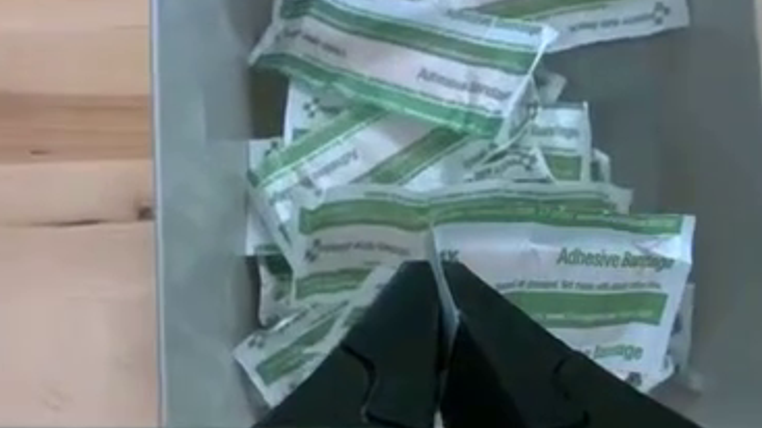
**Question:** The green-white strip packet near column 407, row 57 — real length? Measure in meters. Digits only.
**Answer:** 0.077

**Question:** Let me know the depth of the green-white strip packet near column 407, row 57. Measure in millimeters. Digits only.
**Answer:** 189

